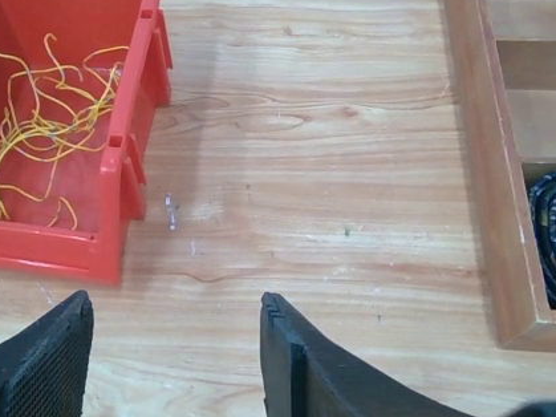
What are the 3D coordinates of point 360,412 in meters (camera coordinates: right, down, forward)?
(0.010, 0.026, 0.074)

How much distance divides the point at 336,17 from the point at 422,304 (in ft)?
0.728

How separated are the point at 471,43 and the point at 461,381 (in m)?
0.207

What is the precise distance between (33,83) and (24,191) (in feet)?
0.290

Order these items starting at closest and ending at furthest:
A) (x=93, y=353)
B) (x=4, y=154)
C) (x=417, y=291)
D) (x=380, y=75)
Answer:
(x=93, y=353), (x=417, y=291), (x=4, y=154), (x=380, y=75)

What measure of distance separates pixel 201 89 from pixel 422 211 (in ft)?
0.550

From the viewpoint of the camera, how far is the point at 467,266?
33.9 cm

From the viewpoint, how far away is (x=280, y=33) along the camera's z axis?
1.387ft

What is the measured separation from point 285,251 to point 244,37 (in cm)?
17.2

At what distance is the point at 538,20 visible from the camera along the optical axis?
427 mm

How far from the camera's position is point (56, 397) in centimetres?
10.2

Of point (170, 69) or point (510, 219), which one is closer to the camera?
point (510, 219)

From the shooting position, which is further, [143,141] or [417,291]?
[143,141]

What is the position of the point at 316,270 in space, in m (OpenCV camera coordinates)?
(0.021, 0.036, 0.334)

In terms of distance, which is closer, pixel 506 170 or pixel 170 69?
pixel 506 170

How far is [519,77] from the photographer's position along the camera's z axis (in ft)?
1.268

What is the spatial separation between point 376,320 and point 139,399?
13.5 centimetres

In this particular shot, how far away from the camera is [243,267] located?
333 millimetres

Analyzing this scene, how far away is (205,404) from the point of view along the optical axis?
0.967ft

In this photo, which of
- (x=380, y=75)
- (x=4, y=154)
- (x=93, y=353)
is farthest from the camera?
(x=380, y=75)

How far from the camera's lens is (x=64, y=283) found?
324 mm

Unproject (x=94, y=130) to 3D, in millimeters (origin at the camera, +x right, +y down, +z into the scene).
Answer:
(-122, -52, 370)

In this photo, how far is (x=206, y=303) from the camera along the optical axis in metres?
0.322
